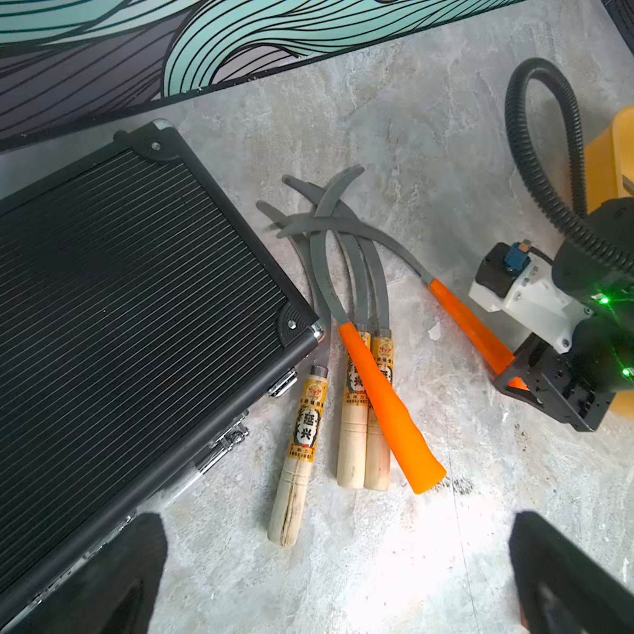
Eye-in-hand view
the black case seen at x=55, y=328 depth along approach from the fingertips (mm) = 140
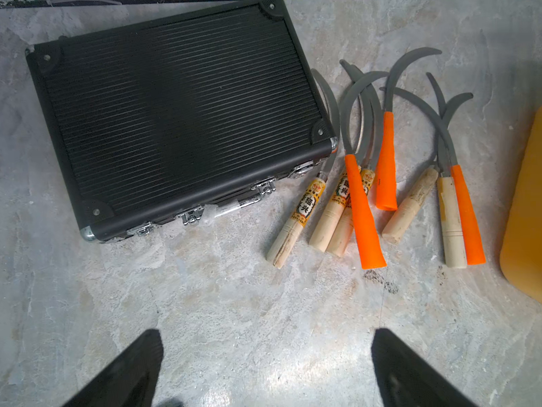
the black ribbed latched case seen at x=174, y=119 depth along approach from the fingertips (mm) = 202
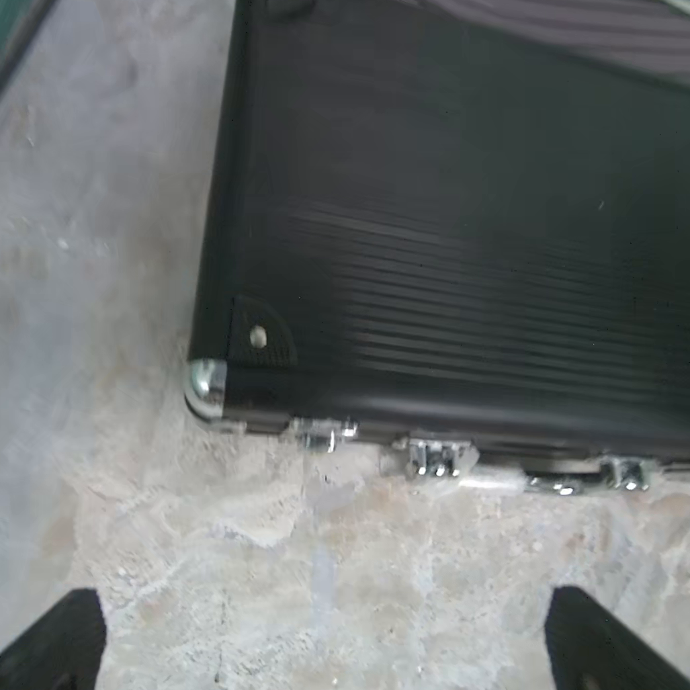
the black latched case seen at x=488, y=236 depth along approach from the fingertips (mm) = 139
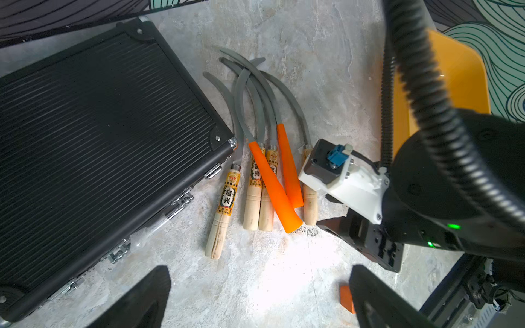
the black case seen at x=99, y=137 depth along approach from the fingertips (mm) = 142
